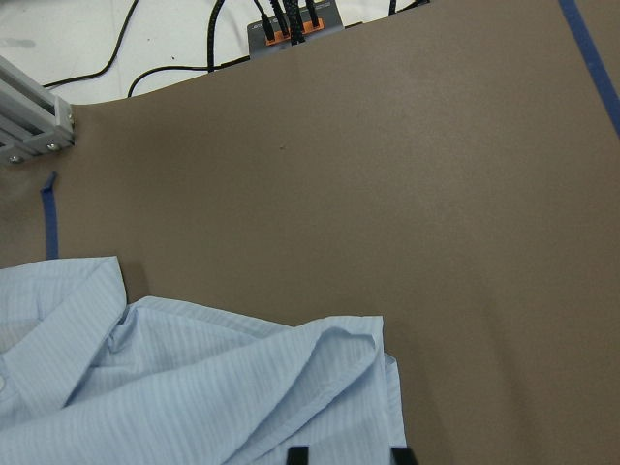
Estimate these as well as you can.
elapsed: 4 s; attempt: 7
### What distance separates the connector box at pixel [329, 16] from the camera? Use a full sentence.
The range from the camera to the connector box at pixel [329, 16] is 0.422 m.

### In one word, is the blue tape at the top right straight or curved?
Straight

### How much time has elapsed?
4 s

### What is the depth value of point [325, 330]? Tell me briefly.
Point [325, 330] lies at roughly 0.280 m from the camera.

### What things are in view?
A striped shirt, a brown surface, blue tape, a metal frame piece, black cables, a small grey device and two dark tips at the bottom edge.

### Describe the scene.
A light blue, finely striped shirt lies partly folded on a brown surface, running off the left and bottom edges of the view. Strips of blue tape mark the surface, and a metal frame piece sits at the left. Beyond the far edge, black cables run over a white area, some plugged into a small grey device.

